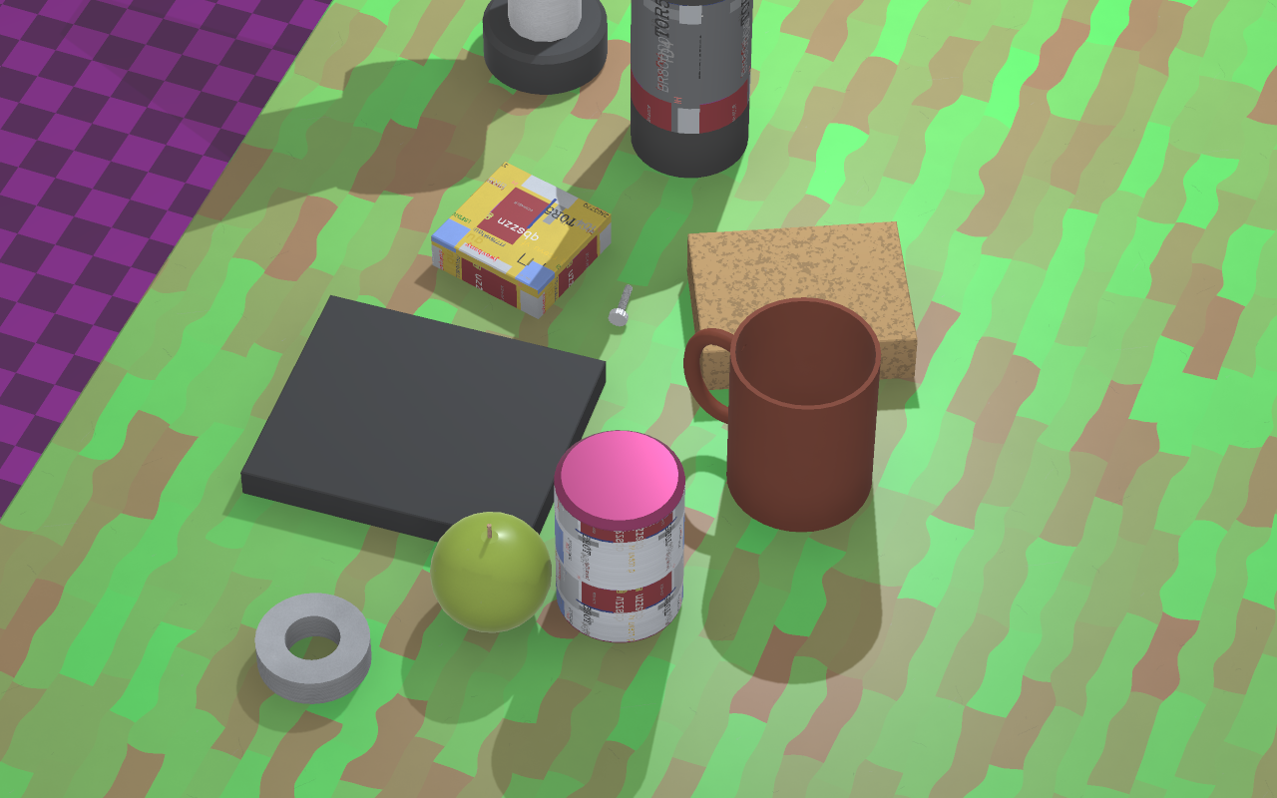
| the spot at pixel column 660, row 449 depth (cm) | 229 |
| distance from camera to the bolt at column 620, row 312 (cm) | 249 |
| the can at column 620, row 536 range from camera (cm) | 226 |
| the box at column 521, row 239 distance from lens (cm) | 251 |
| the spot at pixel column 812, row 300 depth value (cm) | 237 |
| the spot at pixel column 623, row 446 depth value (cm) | 229 |
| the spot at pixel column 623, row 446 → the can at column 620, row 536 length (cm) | 6 |
